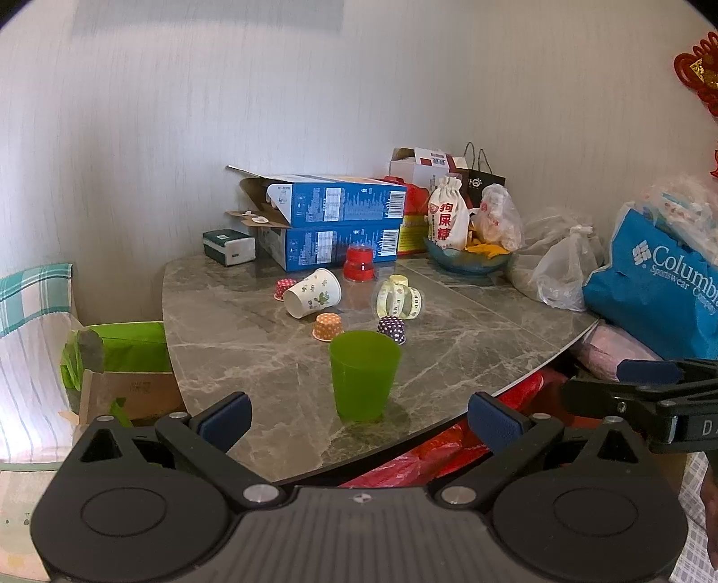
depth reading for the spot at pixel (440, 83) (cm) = 96.4
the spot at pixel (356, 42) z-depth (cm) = 75.6
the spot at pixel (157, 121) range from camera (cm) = 60.3
